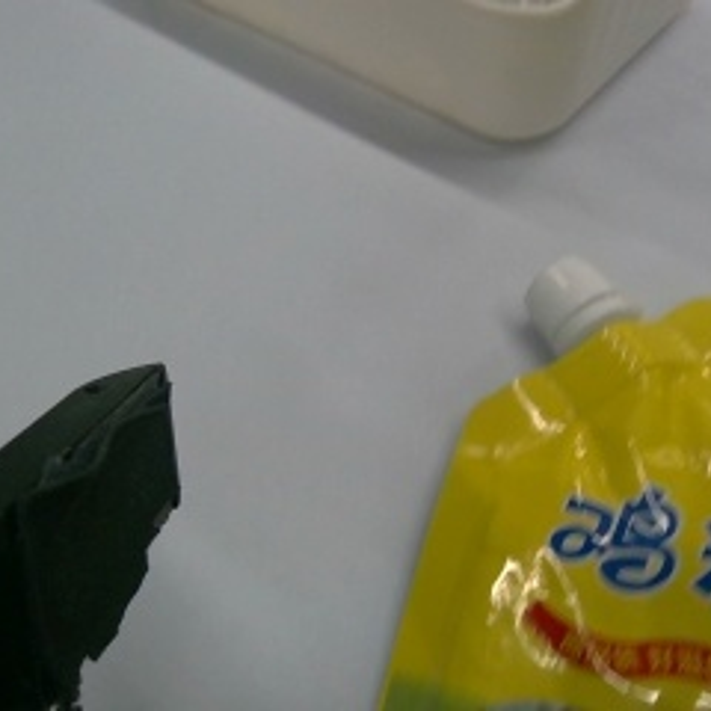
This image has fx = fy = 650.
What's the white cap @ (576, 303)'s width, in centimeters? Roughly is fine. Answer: 2 centimeters
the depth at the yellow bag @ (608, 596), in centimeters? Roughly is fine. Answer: 12 centimeters
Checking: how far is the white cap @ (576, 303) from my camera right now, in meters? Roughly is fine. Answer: 0.15 meters
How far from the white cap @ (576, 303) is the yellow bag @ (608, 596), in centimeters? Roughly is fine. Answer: 7 centimeters
